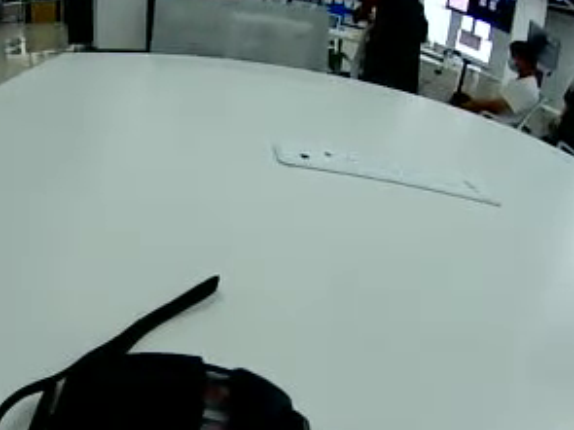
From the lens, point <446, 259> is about 34.5cm away.
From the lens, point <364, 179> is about 45.0cm away.
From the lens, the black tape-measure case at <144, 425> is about 8.0cm away.
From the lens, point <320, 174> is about 43.7cm away.
